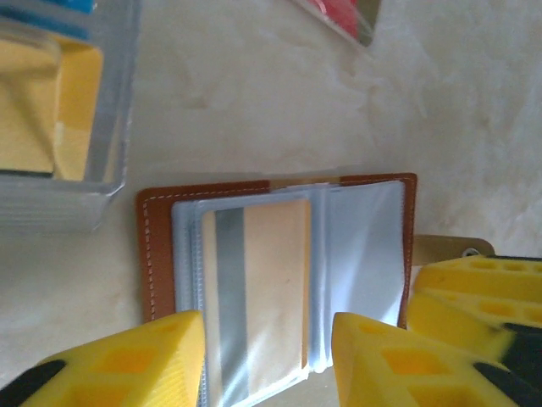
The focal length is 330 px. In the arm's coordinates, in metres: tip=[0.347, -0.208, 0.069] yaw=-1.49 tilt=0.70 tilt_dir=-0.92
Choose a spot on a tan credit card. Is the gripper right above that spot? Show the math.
Tan credit card: pixel (264, 288)
Spot straight below the gripper: (203, 285)
Offset right in the image: about 0.029 m
Offset up in the image: about -0.007 m
Image right, in the arm's axes = (cos(yaw), sin(yaw)) = (cos(-1.49), sin(-1.49)) = (0.081, -0.997)
Image up, in the arm's axes = (-sin(yaw), cos(yaw)) = (0.997, 0.081)
Move = offset right * image right + offset up * image up = 0.029 * (0.081, -0.997) + (-0.007) * (0.997, 0.081) = (-0.005, -0.029) m
New position = tip + move = (0.347, -0.208) + (-0.005, -0.029) = (0.342, -0.237) m
Length of the move = sqrt((-0.005)^2 + (-0.029)^2) = 0.029 m
Lined up (within 0.02 m)? 0.029 >= 0.02, so no
